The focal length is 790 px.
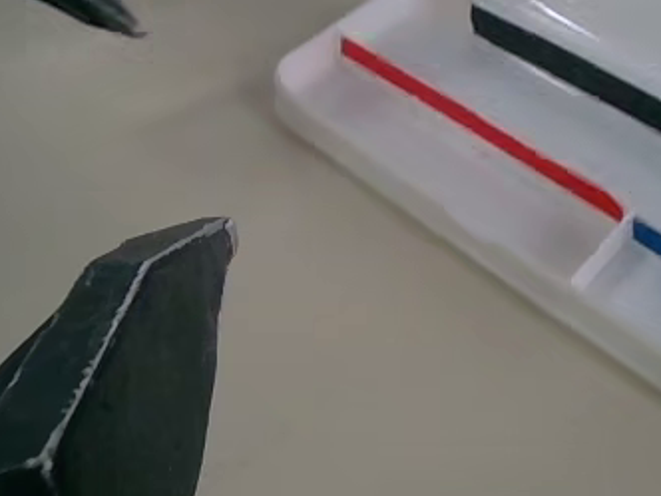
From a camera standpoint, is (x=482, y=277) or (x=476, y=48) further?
(x=476, y=48)

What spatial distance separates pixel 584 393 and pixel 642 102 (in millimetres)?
109

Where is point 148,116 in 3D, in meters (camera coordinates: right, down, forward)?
(-0.064, -0.047, 0.288)

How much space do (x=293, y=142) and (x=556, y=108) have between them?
0.316ft

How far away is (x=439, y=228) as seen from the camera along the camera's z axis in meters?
0.24

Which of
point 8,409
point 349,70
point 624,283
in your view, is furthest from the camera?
point 349,70

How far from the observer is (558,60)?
0.28 m

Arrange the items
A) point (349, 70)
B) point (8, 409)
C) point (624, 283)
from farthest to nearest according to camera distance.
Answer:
point (349, 70) > point (624, 283) > point (8, 409)

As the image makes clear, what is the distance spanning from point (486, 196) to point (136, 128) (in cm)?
12.5

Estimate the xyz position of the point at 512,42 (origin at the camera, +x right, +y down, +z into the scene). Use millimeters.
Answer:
(70, -78, 291)

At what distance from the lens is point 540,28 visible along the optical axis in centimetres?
28.2

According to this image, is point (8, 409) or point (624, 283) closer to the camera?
point (8, 409)

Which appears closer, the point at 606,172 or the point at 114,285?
the point at 114,285

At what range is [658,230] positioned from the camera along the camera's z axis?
0.23 metres

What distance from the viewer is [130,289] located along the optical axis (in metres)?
0.07

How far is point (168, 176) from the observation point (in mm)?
270

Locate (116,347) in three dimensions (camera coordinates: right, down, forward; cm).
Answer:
(-1.8, 0.8, 7.0)

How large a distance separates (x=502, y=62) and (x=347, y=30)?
0.06 m

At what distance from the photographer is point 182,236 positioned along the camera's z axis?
8.9cm

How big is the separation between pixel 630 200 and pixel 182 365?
0.674 feet

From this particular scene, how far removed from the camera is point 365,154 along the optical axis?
0.845 feet

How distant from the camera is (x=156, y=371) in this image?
3.09 inches
